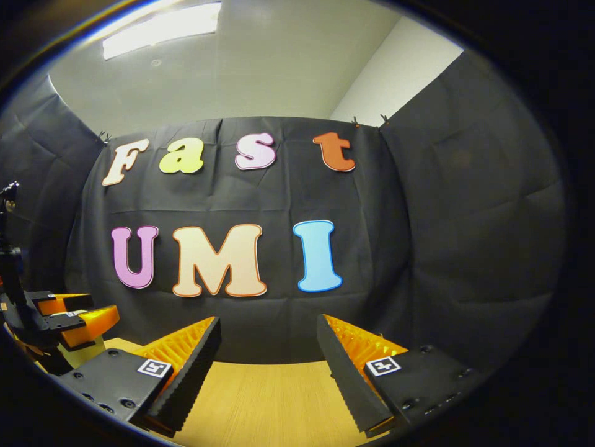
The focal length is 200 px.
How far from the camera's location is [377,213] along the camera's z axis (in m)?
0.773

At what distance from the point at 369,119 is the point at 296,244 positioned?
119.6 centimetres

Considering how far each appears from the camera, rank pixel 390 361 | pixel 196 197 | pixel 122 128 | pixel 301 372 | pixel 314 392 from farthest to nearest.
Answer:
pixel 122 128
pixel 196 197
pixel 301 372
pixel 314 392
pixel 390 361

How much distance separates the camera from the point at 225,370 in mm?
509

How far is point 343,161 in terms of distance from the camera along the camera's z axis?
0.861 meters

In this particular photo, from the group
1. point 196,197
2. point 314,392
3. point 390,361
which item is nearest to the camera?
point 390,361

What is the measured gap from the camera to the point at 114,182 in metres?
0.711

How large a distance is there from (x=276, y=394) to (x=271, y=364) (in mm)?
220

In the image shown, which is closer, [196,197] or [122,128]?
[196,197]

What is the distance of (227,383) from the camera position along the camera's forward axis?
0.421 m

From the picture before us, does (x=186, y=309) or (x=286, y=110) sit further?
(x=286, y=110)

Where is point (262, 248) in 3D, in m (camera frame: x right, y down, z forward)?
(-0.118, 0.095, 0.683)

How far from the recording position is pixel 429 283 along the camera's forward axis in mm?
633

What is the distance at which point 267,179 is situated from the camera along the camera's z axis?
31.10 inches

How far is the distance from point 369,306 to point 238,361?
0.532 meters

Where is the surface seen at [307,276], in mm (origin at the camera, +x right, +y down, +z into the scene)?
(38, 198, 661)

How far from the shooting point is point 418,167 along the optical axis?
756mm

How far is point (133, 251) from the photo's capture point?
62.2cm

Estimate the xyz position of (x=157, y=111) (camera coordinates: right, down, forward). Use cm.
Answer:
(-146.1, -150.1, 154.8)

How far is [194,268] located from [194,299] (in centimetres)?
12.8

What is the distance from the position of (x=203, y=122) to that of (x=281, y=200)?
27.70 inches

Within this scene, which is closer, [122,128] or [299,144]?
[299,144]

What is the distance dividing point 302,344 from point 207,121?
1.266 metres
